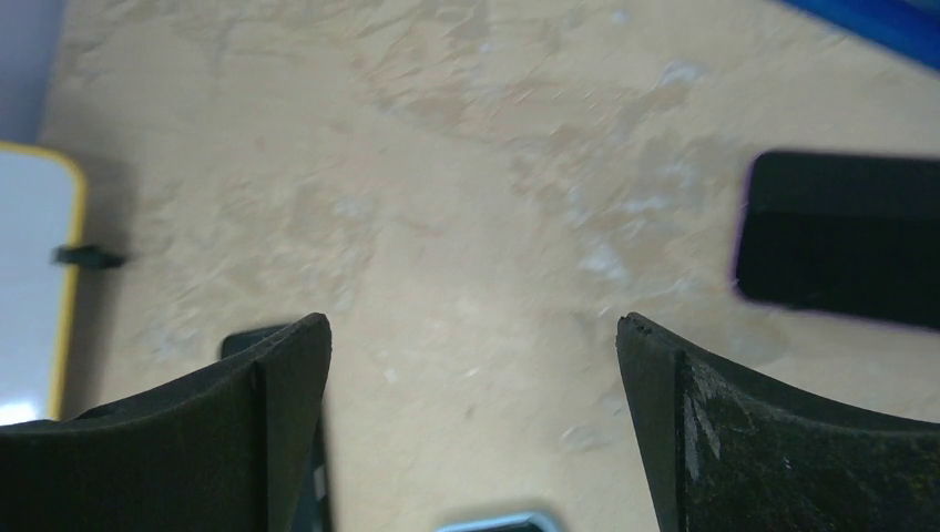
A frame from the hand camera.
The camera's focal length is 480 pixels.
**How far is the black phone at pixel x=840, y=227 beyond where the jaws currently end, along the gripper axis?**
Roughly 0.062 metres ahead of the tips.

**Compute the lateral displacement of the black phone at pixel x=840, y=227 from the center of the fingertips.**
About 0.157 metres right, I think.

